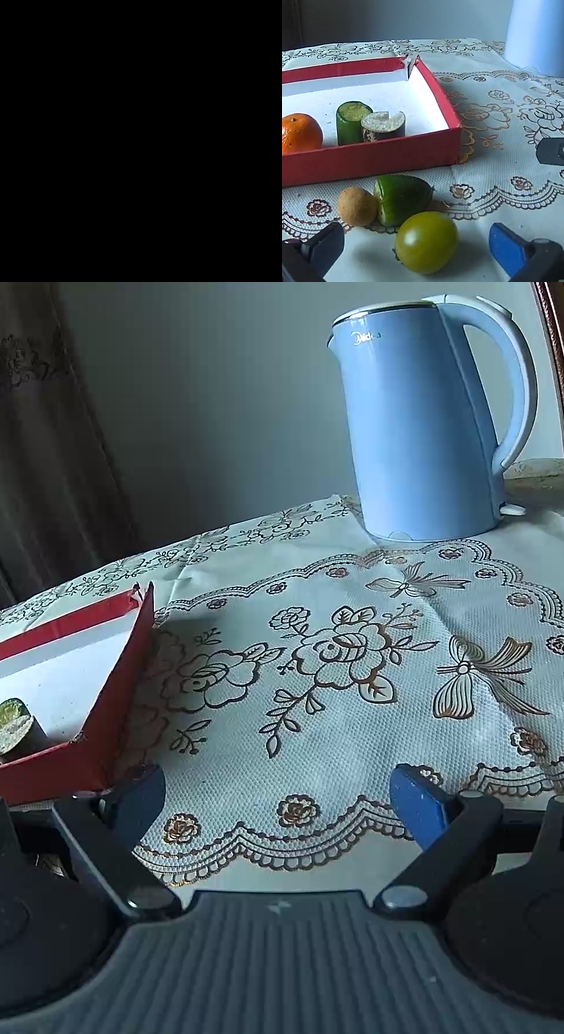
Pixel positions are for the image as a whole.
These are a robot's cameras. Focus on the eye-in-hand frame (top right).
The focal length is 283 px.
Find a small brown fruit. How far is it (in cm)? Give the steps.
Position in the image: (356, 206)
Endpoints: (337, 206), (378, 206)
Apparent size = 378 - 337 = 41 px
Actual size: about 2.5 cm
Depth = focal length * actual size / apparent size = 283 * 2.5 / 41 = 17.3 cm
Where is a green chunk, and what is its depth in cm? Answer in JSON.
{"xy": [402, 198], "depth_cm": 16.9}
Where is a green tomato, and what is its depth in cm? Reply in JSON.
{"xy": [427, 243], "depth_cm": 13.6}
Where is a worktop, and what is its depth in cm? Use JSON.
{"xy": [501, 130], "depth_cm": 27.9}
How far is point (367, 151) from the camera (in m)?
0.20
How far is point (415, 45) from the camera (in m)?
0.56
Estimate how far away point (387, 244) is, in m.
0.17
